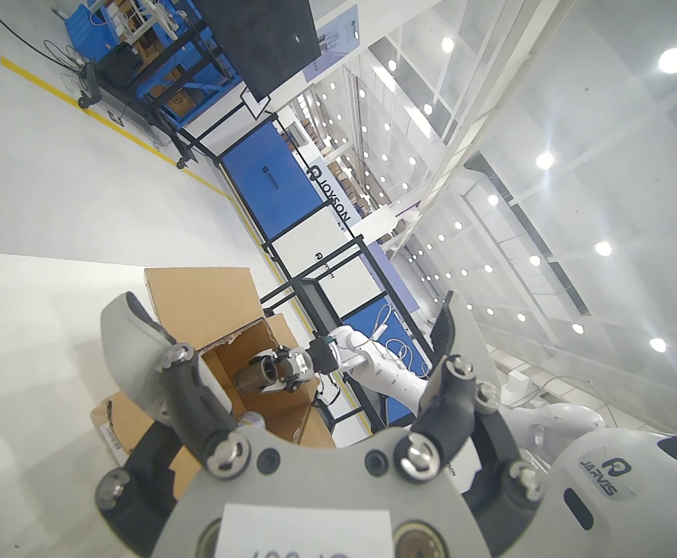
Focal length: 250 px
distance from camera to the spot at pixel (284, 271): 3.3 metres
farthest of the spot at pixel (547, 61) and the spot at pixel (500, 454): the spot at pixel (547, 61)
estimated 3D distance, the spot at pixel (547, 61) to the spot at pixel (234, 235): 4.9 metres
estimated depth of the spot at pixel (234, 235): 2.8 metres
the spot at pixel (528, 172)/the spot at pixel (117, 221) closer to camera: the spot at pixel (117, 221)
depth to the spot at pixel (580, 462): 0.3 metres
straight-line distance the spot at pixel (117, 221) to the spot at pixel (580, 462): 2.0 metres
